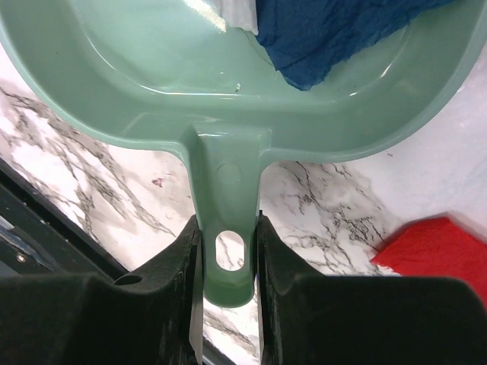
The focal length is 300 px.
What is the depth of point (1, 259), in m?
0.33
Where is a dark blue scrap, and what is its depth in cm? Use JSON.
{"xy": [307, 36], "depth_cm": 10.4}
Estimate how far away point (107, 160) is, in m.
0.20
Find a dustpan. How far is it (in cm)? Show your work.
Position in the image: (144, 74)
Endpoints: (243, 32), (243, 303)
Span in the image = 303 - 32 = 271 px
True span: about 11.1 cm
Distance from the camera = focal length * true span / span in the image = 300 * 11.1 / 271 = 12.3 cm
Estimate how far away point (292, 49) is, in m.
0.11
